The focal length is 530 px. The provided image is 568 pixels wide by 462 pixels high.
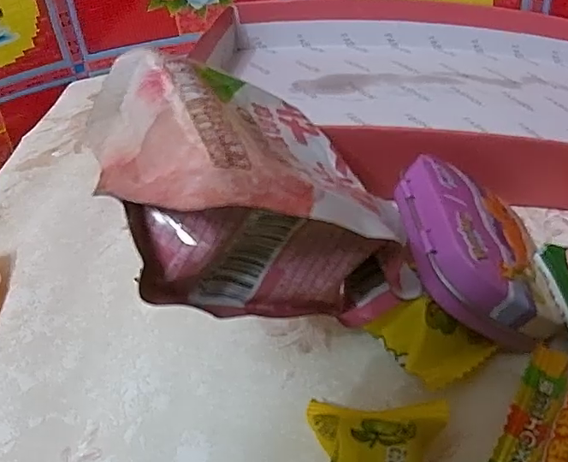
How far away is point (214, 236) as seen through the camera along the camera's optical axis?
9.0 centimetres

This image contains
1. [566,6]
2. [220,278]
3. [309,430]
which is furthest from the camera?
[566,6]

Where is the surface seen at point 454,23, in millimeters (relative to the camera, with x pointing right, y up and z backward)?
(100, 137, -301)

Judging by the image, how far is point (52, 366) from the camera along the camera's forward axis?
14.6 cm

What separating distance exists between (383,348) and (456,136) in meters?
0.076

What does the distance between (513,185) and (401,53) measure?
0.155 metres

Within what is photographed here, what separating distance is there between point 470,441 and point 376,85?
196 millimetres

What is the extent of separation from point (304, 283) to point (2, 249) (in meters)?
0.148

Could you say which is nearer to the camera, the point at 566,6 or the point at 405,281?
the point at 405,281

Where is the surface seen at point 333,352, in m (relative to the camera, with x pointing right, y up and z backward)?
(0.013, -0.033, -0.139)

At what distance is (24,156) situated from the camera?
0.254 metres

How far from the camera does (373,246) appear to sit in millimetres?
107

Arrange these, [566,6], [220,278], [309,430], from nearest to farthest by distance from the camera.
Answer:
[220,278] < [309,430] < [566,6]

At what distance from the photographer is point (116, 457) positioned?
121 mm

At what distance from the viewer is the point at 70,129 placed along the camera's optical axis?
26.8 centimetres

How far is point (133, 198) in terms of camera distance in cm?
9.3

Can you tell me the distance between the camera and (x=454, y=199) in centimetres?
13.4

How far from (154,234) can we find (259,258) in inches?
0.85

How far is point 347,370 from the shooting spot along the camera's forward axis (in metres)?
0.135

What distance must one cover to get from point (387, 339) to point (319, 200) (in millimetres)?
48

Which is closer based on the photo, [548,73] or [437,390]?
[437,390]

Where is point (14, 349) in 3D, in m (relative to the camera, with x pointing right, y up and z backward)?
(-0.089, -0.033, -0.153)

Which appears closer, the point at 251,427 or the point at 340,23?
the point at 251,427
